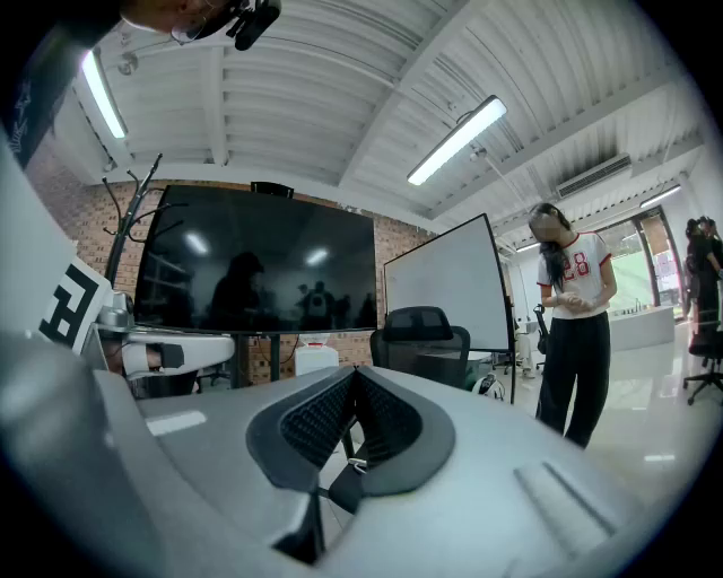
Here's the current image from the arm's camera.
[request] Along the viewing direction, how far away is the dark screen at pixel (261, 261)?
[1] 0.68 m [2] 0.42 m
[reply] [1]
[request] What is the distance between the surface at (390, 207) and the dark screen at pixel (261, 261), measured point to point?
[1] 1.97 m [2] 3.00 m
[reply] [1]
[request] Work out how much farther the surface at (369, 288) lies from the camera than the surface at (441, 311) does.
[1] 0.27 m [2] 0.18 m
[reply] [2]
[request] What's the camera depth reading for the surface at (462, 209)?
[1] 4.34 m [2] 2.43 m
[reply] [2]
